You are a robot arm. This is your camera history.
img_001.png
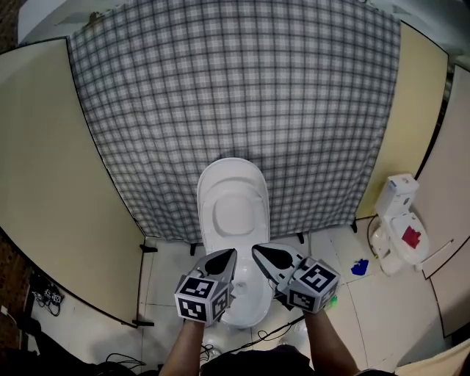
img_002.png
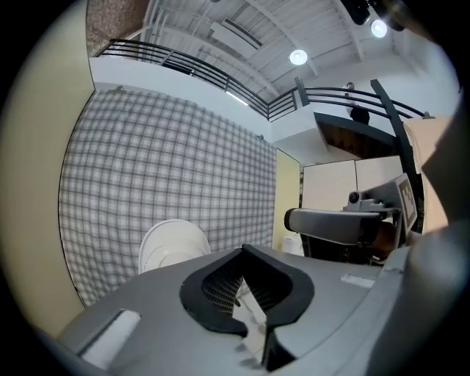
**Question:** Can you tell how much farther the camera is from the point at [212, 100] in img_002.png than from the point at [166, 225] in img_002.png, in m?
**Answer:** 0.952 meters

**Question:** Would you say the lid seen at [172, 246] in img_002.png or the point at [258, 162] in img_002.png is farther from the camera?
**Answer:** the point at [258, 162] in img_002.png

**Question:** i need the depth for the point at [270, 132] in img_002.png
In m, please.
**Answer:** 2.201 meters

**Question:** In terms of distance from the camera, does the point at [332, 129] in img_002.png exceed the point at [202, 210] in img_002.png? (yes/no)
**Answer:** yes

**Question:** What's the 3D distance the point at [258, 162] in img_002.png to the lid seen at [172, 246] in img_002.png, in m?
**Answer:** 0.907 meters

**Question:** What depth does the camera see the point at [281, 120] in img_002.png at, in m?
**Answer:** 2.009 meters

